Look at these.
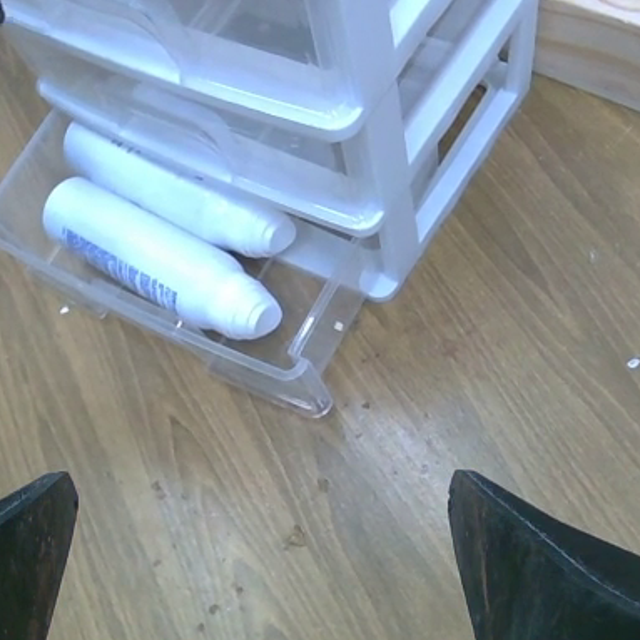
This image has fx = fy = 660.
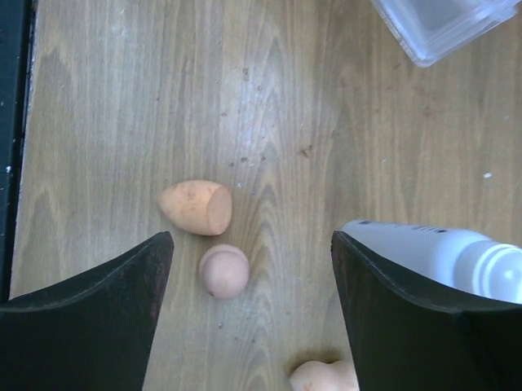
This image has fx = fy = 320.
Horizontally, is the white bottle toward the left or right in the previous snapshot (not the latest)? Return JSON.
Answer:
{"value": "left"}
